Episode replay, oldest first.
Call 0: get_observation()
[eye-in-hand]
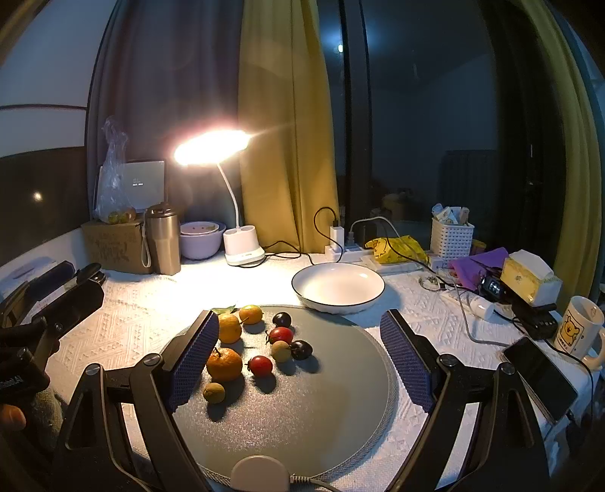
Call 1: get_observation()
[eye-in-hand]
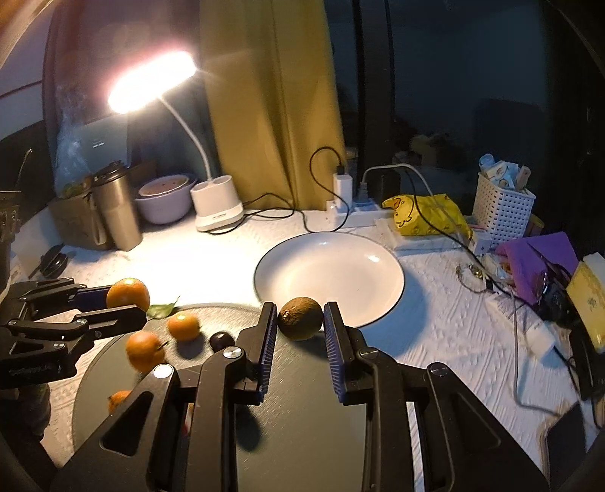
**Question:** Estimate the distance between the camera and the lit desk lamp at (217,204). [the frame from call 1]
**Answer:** 45.0 cm

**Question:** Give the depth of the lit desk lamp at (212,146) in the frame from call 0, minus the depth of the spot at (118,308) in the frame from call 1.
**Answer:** 31.5 cm

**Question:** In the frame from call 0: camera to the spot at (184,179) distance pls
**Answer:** 63.0 cm

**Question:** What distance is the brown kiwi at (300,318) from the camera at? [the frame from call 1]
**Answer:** 11.5 cm

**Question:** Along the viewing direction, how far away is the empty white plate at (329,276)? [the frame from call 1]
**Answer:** 29.7 cm

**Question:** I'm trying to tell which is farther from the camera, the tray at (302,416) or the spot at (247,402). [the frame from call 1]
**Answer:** the tray at (302,416)

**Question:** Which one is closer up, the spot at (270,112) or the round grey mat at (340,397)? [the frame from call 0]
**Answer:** the round grey mat at (340,397)

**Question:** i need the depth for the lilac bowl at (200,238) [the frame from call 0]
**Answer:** 55.5 cm

